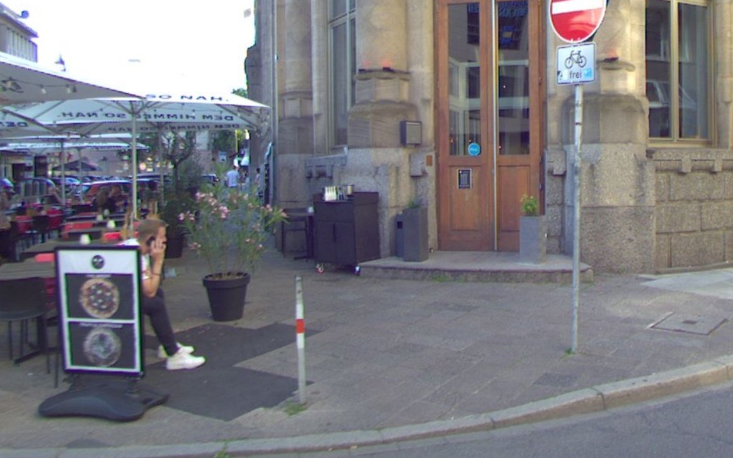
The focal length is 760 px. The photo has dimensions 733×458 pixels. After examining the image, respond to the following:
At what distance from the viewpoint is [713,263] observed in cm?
1073

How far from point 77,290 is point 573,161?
679 centimetres

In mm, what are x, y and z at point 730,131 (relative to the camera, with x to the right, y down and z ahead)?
(5774, -1485, 11473)

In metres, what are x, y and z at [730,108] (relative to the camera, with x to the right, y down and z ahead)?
(5.77, -1.82, 11.45)

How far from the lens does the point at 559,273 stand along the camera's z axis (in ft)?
31.1

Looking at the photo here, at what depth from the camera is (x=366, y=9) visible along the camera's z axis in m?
11.2

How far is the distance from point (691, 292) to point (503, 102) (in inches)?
215

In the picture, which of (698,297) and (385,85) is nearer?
(698,297)

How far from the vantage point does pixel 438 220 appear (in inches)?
451

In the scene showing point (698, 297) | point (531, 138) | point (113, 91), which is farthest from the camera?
point (531, 138)

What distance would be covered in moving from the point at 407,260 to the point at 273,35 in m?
5.74

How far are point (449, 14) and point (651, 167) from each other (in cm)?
372

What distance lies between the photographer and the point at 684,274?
32.0 ft

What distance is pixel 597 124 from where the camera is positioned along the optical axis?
394 inches

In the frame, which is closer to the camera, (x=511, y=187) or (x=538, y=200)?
(x=538, y=200)

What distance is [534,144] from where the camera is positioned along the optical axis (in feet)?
35.7

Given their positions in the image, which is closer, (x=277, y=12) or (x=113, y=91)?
(x=113, y=91)

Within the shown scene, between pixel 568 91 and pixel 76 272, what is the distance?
7.23m

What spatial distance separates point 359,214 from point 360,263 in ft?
2.17

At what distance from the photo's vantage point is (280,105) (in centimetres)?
1458

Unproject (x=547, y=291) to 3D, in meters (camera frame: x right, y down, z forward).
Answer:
(2.11, 0.70, 8.77)

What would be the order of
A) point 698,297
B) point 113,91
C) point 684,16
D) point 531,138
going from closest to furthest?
point 698,297
point 113,91
point 531,138
point 684,16

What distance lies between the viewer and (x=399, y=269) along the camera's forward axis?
33.4 ft
